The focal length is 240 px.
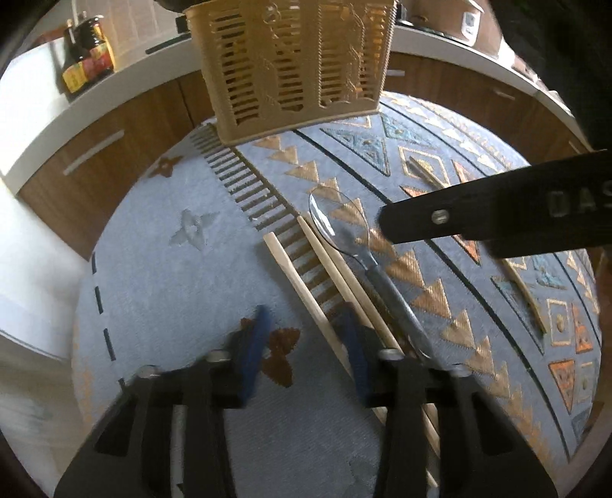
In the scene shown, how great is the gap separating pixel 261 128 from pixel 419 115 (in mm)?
193

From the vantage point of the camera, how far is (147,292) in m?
0.136

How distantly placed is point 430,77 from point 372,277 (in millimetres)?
460

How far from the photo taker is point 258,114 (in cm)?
18.7

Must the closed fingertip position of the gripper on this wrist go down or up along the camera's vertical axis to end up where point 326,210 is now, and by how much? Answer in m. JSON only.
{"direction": "up", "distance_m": 0.065}

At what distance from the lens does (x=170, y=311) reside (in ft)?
0.426

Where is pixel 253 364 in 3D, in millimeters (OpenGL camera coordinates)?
(-20, -42, -81)

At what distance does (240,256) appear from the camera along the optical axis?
0.147m

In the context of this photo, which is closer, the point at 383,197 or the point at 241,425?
the point at 241,425

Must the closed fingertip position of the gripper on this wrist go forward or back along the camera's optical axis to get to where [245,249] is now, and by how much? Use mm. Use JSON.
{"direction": "forward", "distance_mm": 18}

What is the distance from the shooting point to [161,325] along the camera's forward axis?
125 millimetres

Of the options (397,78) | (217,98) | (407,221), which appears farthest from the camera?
(397,78)

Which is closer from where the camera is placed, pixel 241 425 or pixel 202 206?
pixel 241 425

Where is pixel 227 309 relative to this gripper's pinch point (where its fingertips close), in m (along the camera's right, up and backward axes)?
(-0.046, 0.002, 0.000)

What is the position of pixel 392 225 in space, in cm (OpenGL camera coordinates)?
(4.0, 1.4, -10.4)

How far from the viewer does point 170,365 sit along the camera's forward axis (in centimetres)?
11.4

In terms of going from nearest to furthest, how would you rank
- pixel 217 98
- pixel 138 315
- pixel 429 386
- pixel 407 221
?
pixel 429 386 → pixel 407 221 → pixel 138 315 → pixel 217 98

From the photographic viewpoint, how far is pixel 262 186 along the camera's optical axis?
6.88 inches

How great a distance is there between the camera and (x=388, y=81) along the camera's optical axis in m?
0.316

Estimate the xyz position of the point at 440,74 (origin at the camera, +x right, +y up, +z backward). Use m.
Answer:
(0.276, 0.368, -0.317)

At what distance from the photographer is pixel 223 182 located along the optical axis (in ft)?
0.589

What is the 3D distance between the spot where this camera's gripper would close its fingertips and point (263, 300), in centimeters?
2.5

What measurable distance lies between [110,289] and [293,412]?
16.1cm

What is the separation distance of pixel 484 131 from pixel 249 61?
1.040ft

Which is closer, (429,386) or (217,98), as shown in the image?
(429,386)

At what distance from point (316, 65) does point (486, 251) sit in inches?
8.24

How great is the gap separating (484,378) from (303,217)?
16.5 centimetres
